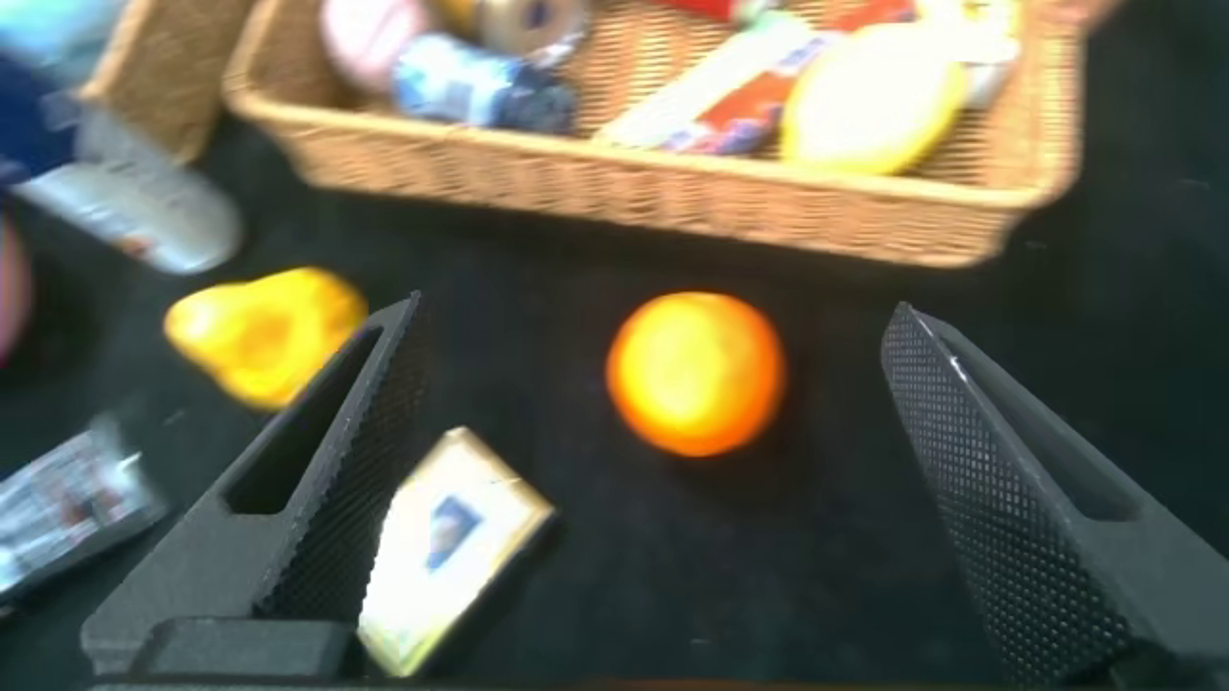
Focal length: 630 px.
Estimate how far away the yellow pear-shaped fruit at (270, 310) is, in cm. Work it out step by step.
Physical size ≈ 6.7 cm
Endpoints: (212, 375), (310, 267)
Apparent size = √((310 − 212)² + (375 − 267)²) = 146 px
Depth = focal length × physical size / apparent size = 630 × 6.7 / 146 = 28.9 cm
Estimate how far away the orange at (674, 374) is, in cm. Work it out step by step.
Physical size ≈ 7.4 cm
Endpoints: (607, 374), (784, 374)
Apparent size = 784 − 607 = 177 px
Depth = focal length × physical size / apparent size = 630 × 7.4 / 177 = 26.3 cm
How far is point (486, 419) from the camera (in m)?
0.319
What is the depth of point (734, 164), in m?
0.274
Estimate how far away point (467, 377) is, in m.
0.326
